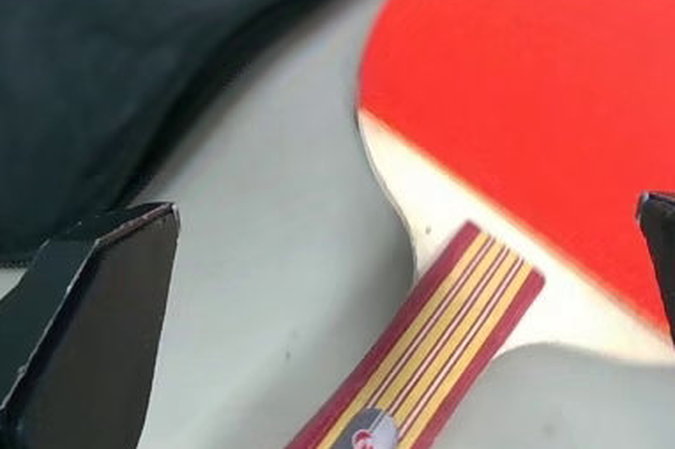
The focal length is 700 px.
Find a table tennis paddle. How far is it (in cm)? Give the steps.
Position in the image: (605, 39)
Opposite edges: (382, 12), (591, 349)
Apparent span = √((591 - 382)² + (349 - 12)²) = 397 px
Actual span ≈ 11.5 cm
Depth = focal length · actual span / apparent span = 700 · 11.5 / 397 = 20.3 cm
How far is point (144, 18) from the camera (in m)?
0.218
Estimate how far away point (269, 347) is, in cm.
18.8
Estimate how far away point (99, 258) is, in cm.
7.4
